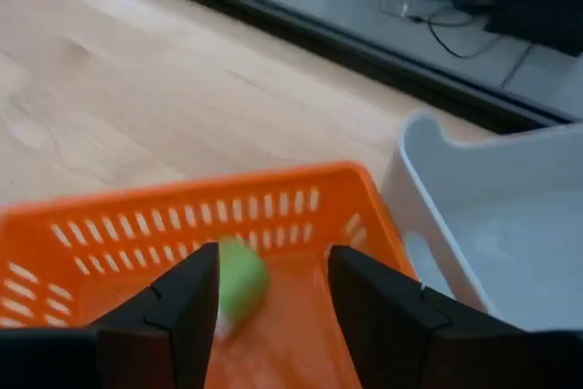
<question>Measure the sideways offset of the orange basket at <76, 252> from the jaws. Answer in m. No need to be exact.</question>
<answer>left: 0.09 metres</answer>
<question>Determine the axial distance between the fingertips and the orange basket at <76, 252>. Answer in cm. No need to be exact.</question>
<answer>4 centimetres</answer>
